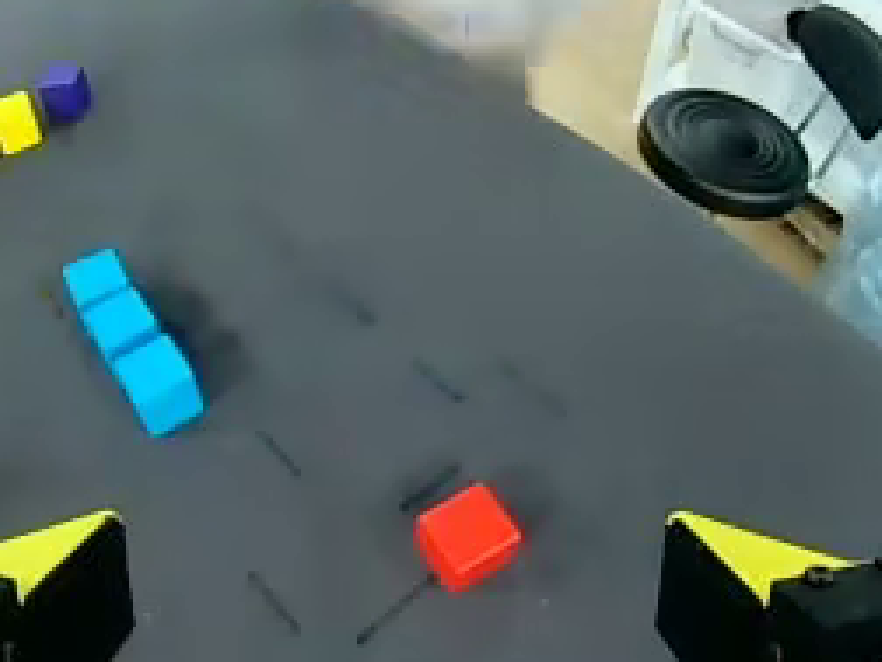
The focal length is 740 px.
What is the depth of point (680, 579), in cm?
9.5
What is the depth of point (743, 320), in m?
0.40
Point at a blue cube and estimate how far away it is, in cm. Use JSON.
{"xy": [155, 376], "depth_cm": 32.3}
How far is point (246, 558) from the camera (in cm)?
29.4
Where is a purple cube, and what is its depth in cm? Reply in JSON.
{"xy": [61, 82], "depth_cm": 48.7}
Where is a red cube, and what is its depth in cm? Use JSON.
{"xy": [463, 534], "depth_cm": 27.7}
